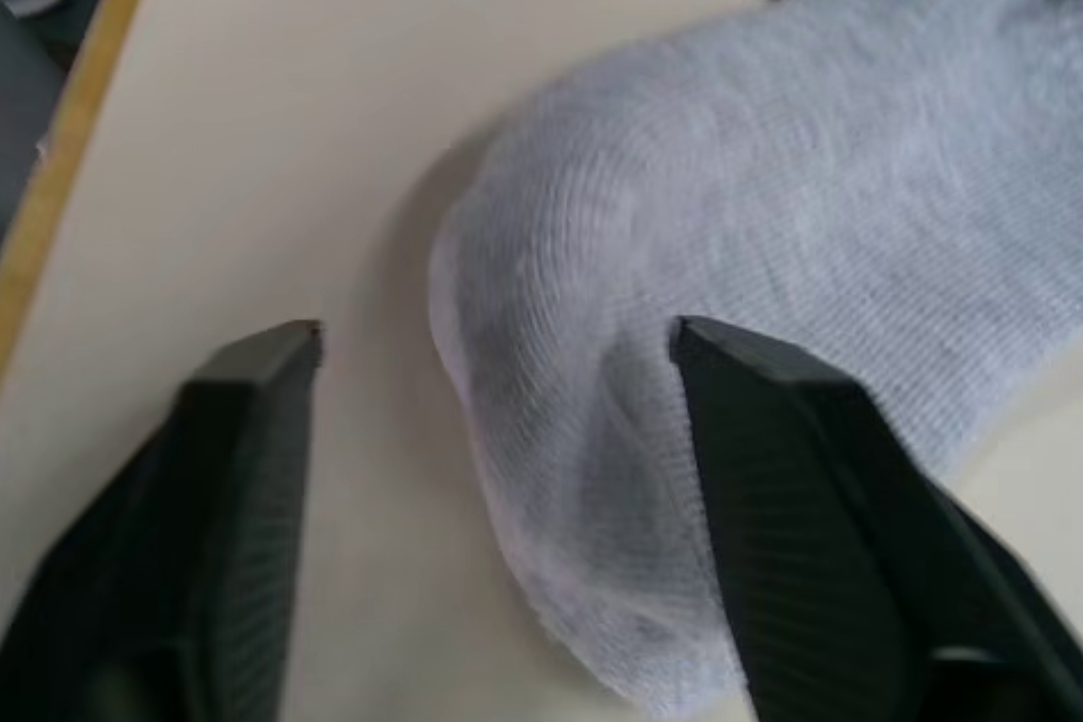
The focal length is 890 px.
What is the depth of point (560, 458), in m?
0.104
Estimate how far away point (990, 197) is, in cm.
14.8
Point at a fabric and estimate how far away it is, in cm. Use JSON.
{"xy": [903, 167], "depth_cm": 14.5}
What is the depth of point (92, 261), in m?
0.124
